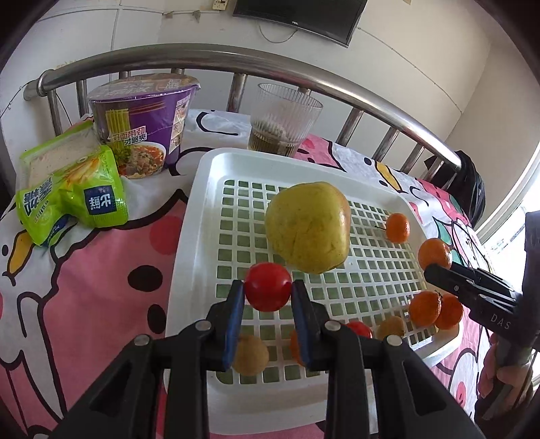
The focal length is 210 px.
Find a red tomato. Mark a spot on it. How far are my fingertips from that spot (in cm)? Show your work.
Where the fingertips would meet: at (266, 286), depth: about 13.1 cm
Red tomato: at (268, 282), depth: about 11.6 cm
Forward = object depth - fingertip depth = 11.6 - 13.1 = -1.5 cm
Right of the fingertips: about 0.1 cm
Down from the fingertips: about -0.6 cm
Distance = sqrt(forward^2 + right^2 + down^2) = sqrt((-1.5)^2 + 0.1^2 + (-0.6)^2) = 1.6 cm
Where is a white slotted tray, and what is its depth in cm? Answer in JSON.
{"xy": [202, 189], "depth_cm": 17.1}
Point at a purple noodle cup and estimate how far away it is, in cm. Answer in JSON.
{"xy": [142, 125], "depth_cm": 15.2}
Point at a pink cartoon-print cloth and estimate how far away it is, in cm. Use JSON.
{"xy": [101, 269], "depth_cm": 12.6}
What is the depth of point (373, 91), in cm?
112.2
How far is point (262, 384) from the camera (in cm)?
11.0
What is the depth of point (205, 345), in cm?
6.9
